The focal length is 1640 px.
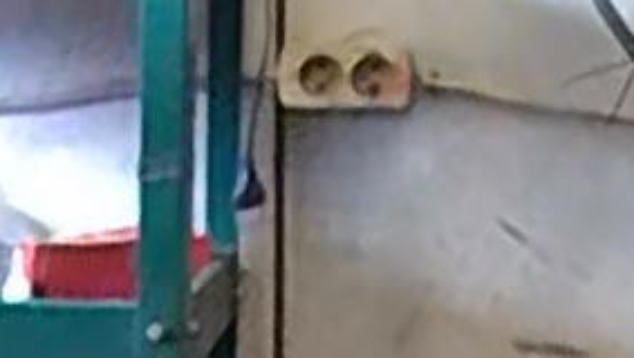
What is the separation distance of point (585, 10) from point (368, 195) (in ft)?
0.873

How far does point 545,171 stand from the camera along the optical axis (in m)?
1.486

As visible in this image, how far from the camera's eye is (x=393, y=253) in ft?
5.005

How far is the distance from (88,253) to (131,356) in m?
0.192

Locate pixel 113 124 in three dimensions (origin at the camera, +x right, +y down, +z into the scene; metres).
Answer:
(-0.182, -0.049, 1.491)

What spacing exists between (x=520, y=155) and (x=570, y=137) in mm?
49

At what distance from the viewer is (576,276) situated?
4.876 feet

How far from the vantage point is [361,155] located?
151.6cm

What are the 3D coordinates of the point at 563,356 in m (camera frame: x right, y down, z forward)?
(0.225, 0.163, 1.496)

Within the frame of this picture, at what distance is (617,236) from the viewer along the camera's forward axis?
1.472 meters

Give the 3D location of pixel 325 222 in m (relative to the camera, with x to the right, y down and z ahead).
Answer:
(0.008, 0.040, 1.527)

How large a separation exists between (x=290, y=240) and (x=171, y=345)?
1.356 feet

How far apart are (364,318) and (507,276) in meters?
0.138

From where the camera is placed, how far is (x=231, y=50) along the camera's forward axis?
1.482 m

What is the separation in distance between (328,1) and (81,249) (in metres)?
0.363

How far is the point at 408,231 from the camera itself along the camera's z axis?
1520 mm

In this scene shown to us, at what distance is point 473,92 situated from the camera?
1.491 meters

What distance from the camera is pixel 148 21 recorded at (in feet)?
3.705
